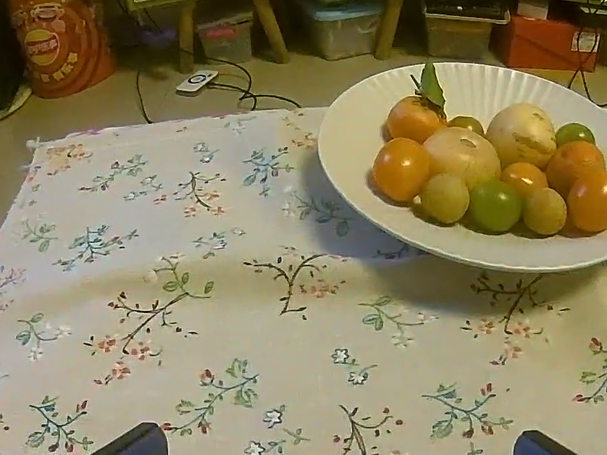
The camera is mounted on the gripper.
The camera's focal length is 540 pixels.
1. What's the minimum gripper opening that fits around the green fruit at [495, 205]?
That'd be about 2.9 cm.
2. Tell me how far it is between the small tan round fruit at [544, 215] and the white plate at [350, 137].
12.9 cm
